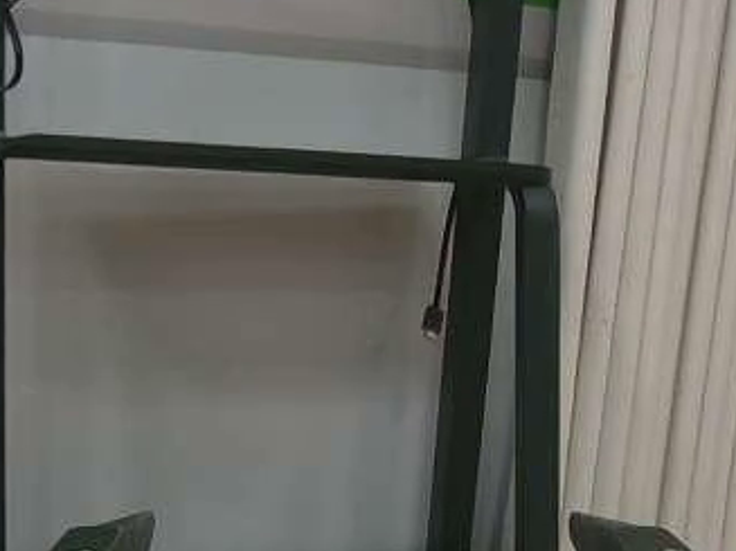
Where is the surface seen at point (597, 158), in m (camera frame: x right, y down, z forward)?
(0.253, -0.129, 1.002)

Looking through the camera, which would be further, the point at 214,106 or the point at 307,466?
the point at 307,466

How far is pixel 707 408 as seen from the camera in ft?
3.520

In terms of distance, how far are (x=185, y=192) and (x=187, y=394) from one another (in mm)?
239

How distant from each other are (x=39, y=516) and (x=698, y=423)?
0.793m

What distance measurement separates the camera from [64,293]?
3.187 ft

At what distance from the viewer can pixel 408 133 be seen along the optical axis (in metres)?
1.069

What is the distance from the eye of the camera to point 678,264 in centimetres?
103.6

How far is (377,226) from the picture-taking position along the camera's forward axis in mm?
1071

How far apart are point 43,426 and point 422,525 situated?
1.640ft

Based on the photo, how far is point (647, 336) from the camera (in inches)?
40.68

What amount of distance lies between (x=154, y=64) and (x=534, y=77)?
0.456 meters

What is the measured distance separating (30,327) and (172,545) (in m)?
0.318

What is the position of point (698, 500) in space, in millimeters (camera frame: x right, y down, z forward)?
(405, 277, 1087)

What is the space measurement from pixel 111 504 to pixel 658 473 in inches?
25.97

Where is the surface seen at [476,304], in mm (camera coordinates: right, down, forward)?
(121, 34, 1012)

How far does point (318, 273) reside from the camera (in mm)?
1058

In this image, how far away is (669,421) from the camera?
3.516 ft

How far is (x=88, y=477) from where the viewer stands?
3.317ft

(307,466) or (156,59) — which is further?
(307,466)
